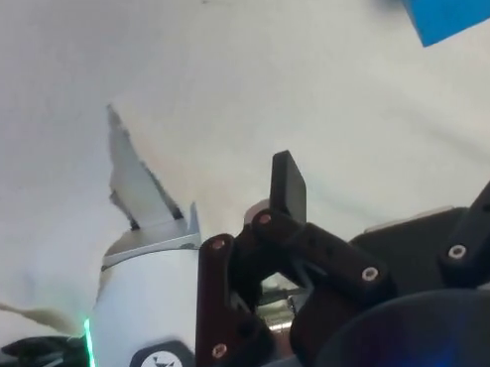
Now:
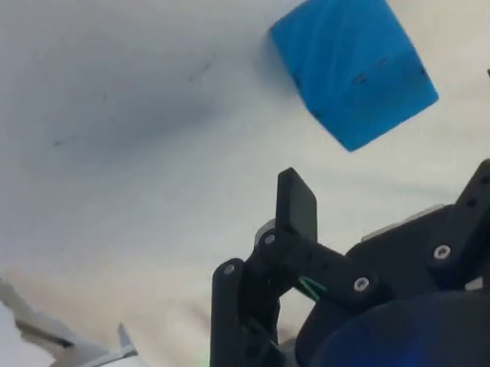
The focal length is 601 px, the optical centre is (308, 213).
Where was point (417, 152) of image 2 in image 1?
[462, 98]
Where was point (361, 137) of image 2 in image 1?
[437, 32]
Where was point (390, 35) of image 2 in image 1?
out of view
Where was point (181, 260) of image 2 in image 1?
[252, 157]
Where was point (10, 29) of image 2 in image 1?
out of view
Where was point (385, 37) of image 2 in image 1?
out of view
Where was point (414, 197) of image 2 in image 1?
[449, 150]
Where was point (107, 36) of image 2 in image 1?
out of view
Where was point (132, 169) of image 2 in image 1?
[247, 44]
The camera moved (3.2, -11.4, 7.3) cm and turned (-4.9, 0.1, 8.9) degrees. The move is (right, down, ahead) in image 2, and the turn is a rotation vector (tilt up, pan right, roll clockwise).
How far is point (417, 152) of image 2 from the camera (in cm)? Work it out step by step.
Match in image 1: (462, 98)
Lens distortion: small
Corrected for the turn = (462, 98) rotated by (4.9, -0.1, -8.9) degrees = (440, 21)
Shift in y = 21 - 152 = -131 px
Pixels from centre = 21 - 213 = -192 px
Depth = (focal length * move down - pixels from centre * move ahead) / shift = (601 * (-11.4) - (-192) * 7.3) / (-131) = (-6851.4 - (-1401.6)) / (-131) = -5449.8 / (-131) = 41.6 cm
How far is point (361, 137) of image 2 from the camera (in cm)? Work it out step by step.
Match in image 1: (437, 32)
Lens distortion: small
Corrected for the turn = (437, 32) rotated by (4.9, -0.1, -8.9) degrees = (405, -44)
Shift in y = -44 - 137 = -181 px
Pixels from centre = -44 - 213 = -257 px
Depth = (focal length * move down - pixels from centre * move ahead) / shift = (601 * (-11.4) - (-257) * 7.3) / (-181) = (-6851.4 - (-1876.1)) / (-181) = -4975.3 / (-181) = 27.5 cm
